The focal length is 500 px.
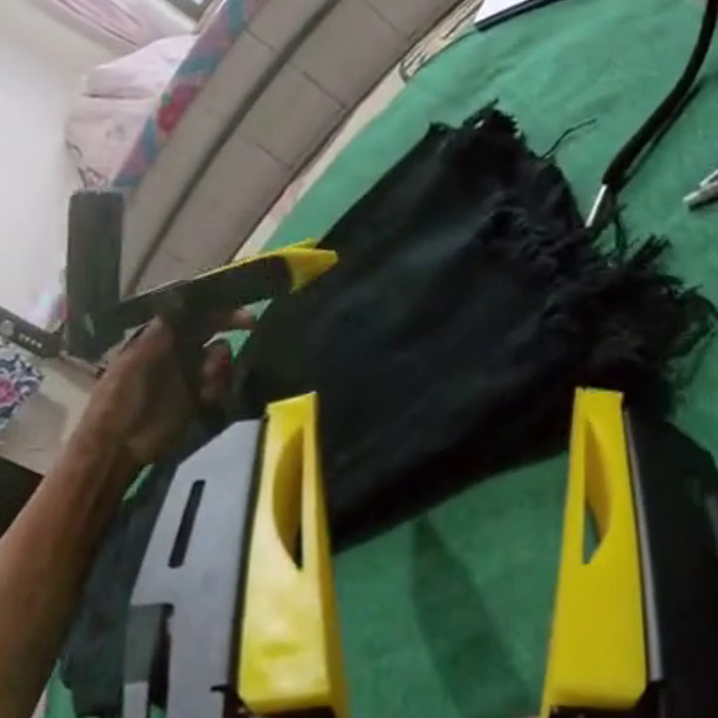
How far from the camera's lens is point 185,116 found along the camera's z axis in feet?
4.366

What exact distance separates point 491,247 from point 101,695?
0.610 metres

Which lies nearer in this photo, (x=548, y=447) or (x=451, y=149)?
(x=548, y=447)

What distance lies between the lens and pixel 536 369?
0.176m

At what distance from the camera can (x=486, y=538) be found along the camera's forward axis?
18.1cm

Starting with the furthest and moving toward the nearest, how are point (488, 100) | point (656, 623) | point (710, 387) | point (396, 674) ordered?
point (488, 100) → point (396, 674) → point (710, 387) → point (656, 623)

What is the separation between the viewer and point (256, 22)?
116.3 centimetres

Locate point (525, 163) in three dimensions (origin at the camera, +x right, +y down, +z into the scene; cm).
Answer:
(9.2, -11.5, 26.6)

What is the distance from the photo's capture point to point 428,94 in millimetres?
491

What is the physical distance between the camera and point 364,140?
23.01 inches

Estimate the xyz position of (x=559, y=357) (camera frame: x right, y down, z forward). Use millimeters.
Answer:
(71, -1, 168)

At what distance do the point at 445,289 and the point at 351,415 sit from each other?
8.7cm

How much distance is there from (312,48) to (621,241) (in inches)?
51.60

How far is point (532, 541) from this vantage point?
0.163 metres

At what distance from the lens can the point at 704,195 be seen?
164 mm

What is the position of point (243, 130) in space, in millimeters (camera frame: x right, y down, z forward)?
(-348, -658, 1369)

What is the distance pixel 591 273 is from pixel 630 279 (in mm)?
17

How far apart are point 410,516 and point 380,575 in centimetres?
3.2

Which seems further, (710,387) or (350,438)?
(350,438)

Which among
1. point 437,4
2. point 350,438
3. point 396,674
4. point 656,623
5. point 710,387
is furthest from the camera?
point 437,4

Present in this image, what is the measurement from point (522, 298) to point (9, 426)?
1.976 metres

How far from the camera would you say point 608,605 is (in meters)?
0.062

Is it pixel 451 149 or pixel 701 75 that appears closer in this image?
pixel 701 75
